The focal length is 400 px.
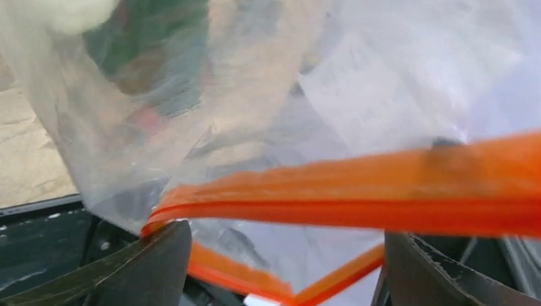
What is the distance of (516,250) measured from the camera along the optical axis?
13.8 centimetres

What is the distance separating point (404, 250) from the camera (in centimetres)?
11.3

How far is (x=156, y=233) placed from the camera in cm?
12.7

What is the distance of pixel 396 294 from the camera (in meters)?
0.122

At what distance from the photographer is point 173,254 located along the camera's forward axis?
0.424 feet

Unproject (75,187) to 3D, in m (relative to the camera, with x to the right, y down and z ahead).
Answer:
(-0.161, 0.029, 0.343)

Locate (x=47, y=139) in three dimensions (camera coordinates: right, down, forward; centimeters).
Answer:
(-17.2, -1.0, 32.2)

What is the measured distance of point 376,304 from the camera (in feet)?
0.550

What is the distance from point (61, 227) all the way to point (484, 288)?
1.255ft

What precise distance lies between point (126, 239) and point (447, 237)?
1.271ft

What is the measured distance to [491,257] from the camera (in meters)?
0.141

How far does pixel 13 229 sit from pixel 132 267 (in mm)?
294

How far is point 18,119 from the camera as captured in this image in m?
0.293

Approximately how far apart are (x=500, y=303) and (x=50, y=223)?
0.380 m

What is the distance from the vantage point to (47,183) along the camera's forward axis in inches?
13.58

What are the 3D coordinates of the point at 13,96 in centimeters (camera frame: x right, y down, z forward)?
(-17.1, -3.8, 28.0)
